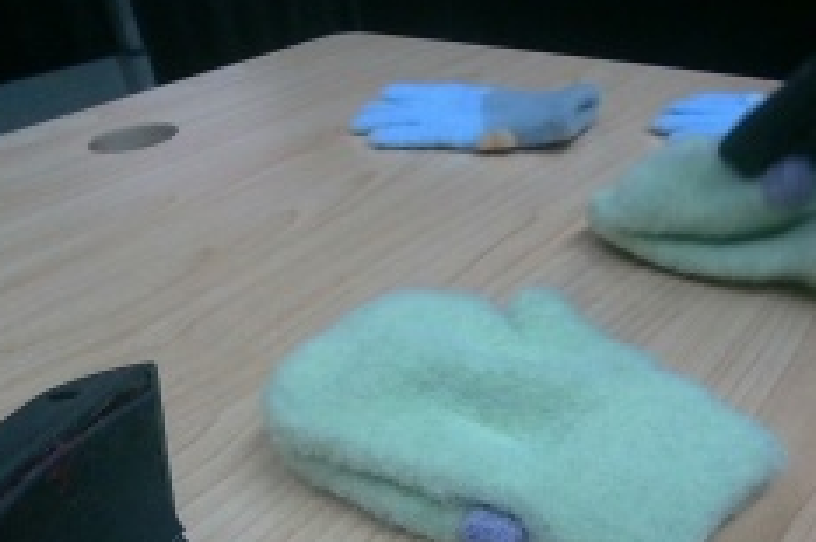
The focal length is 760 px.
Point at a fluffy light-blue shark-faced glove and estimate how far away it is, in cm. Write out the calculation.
Location: (446, 117)
Edges: (355, 118), (593, 118)
Apparent size = 593 - 355 = 238 px
Real size: about 12.9 cm
Distance = focal length * real size / apparent size = 760 * 12.9 / 238 = 41.2 cm
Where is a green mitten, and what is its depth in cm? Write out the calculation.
Location: (457, 407)
Edges: (323, 334), (717, 531)
Apparent size = sqrt((717 - 323)^2 + (531 - 334)^2) = 441 px
Real size: about 10.5 cm
Distance = focal length * real size / apparent size = 760 * 10.5 / 441 = 18.1 cm
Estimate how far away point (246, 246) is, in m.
0.305
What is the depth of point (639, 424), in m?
0.171
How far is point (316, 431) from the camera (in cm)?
17.6
